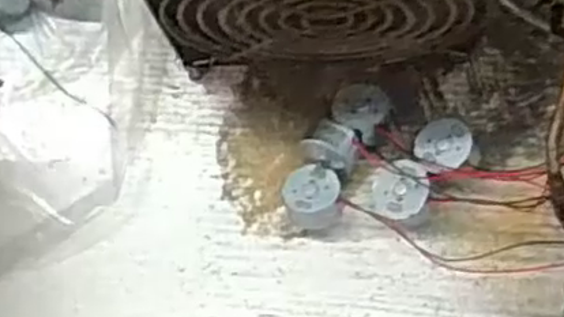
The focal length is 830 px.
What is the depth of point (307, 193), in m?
0.33
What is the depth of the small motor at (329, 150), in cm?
34.0
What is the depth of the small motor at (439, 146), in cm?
34.1
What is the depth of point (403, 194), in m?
0.33
